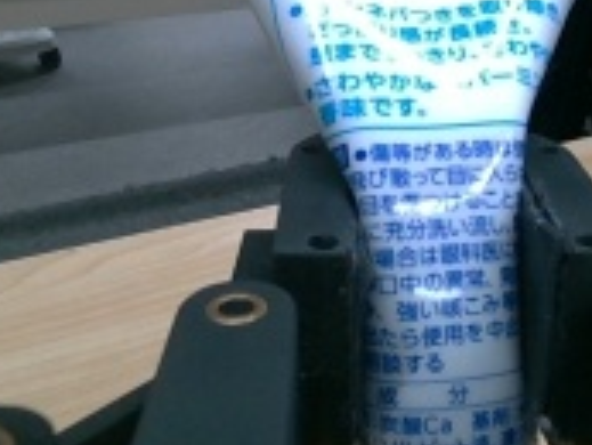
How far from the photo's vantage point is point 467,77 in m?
0.09

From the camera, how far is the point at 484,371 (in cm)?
8.6

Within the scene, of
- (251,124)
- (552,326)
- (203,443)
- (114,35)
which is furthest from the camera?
(114,35)

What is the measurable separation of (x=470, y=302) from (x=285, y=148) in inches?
62.43

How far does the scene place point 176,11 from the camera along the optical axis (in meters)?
1.40

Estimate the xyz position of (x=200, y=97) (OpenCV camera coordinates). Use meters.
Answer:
(-0.233, -0.309, 1.828)

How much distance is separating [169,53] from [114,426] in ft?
6.66

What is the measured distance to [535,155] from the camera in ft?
0.31

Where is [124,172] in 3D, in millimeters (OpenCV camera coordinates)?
(-350, -105, 1555)

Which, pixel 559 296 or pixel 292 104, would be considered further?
pixel 292 104

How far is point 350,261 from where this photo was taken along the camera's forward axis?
0.08m

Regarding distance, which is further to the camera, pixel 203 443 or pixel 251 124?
pixel 251 124

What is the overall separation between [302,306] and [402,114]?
0.087ft

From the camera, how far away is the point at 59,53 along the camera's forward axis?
6.272 ft

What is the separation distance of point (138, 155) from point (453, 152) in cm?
157.1

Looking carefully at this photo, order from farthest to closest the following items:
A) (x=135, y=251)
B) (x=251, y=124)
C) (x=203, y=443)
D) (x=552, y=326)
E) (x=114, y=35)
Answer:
(x=114, y=35)
(x=251, y=124)
(x=135, y=251)
(x=552, y=326)
(x=203, y=443)

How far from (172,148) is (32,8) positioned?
440 millimetres

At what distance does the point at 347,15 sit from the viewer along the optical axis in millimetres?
89

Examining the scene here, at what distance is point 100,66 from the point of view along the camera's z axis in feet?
6.33

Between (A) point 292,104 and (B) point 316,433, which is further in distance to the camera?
(A) point 292,104

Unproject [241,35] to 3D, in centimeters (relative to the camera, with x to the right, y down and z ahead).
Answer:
(-15.8, -54.5, 214.6)

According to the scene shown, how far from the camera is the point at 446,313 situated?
0.09 metres

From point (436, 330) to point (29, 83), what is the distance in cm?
189.9
